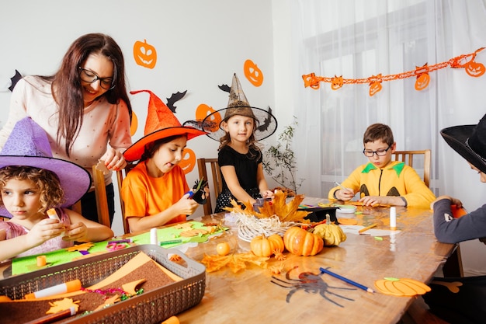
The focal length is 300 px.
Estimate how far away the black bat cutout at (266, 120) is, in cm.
241.8
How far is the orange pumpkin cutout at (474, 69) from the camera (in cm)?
219.3
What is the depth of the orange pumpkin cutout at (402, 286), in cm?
64.4
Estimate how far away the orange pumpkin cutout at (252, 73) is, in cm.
345.1
